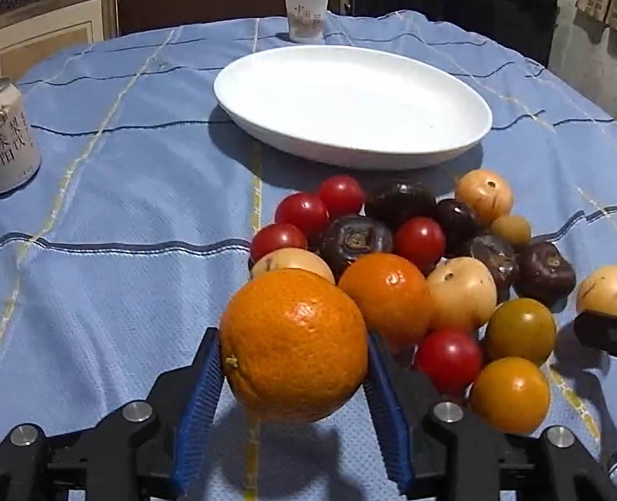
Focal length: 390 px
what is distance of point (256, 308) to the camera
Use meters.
0.108 meters
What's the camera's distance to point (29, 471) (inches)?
1.9 inches
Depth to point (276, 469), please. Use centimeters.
13.8 centimeters
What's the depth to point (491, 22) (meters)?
1.295 meters
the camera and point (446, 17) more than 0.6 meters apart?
Yes
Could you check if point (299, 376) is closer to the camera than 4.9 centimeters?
No
